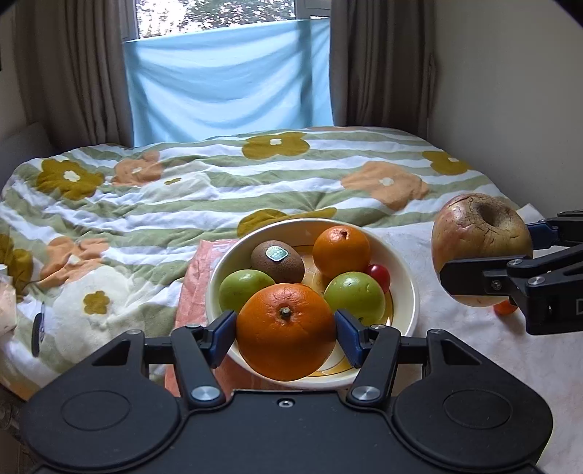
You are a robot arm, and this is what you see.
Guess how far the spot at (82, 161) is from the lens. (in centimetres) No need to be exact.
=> 94 centimetres
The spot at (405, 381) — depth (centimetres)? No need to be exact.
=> 20 centimetres
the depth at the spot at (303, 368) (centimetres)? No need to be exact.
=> 13 centimetres
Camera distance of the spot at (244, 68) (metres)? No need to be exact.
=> 1.19 metres
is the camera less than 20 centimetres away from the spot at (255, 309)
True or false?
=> True
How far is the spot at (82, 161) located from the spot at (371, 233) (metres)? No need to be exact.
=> 1.28 metres
